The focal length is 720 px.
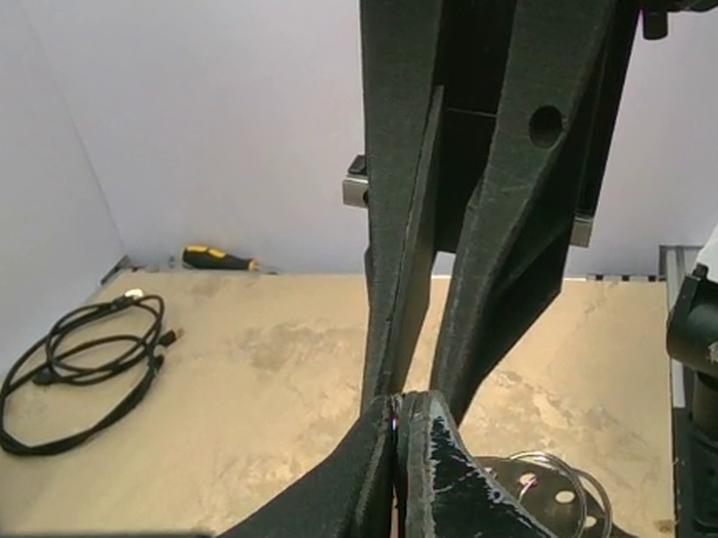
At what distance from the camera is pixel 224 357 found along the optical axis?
79.2cm

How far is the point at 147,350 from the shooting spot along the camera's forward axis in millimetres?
815

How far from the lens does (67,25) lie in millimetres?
902

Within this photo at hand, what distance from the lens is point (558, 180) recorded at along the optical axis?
172 millimetres

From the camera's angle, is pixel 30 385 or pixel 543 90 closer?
pixel 543 90

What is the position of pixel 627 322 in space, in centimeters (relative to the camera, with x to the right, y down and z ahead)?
(27.6, 5.5, 70.7)

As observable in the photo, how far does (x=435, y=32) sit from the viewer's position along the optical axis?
16.1 centimetres

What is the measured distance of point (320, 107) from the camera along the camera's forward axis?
843mm

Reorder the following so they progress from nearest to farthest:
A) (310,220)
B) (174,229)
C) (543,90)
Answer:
(543,90), (310,220), (174,229)

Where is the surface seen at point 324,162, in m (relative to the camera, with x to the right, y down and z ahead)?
(-0.039, -0.129, 0.883)

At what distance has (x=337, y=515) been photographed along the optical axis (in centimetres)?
8.4

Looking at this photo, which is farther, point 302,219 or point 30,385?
point 302,219

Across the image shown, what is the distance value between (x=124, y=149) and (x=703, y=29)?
2.339 feet

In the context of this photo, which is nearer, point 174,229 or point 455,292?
point 455,292

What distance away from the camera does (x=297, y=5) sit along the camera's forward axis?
78.8 cm

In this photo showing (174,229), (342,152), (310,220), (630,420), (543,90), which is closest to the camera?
(543,90)

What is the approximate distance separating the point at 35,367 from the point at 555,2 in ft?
2.655

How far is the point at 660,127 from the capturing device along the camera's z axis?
720 mm

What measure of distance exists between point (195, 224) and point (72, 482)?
42.2 cm

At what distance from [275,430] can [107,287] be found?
428 millimetres

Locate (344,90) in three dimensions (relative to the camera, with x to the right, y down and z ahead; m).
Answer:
(-0.014, -0.201, 0.822)

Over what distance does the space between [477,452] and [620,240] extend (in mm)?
348

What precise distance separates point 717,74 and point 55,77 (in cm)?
78.0
